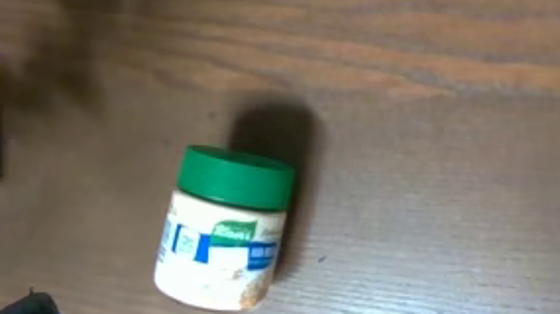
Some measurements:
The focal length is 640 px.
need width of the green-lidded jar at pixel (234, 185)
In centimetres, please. Close to 6.2cm.
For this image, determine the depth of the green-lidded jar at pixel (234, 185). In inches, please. Its depth is about 13.8in.
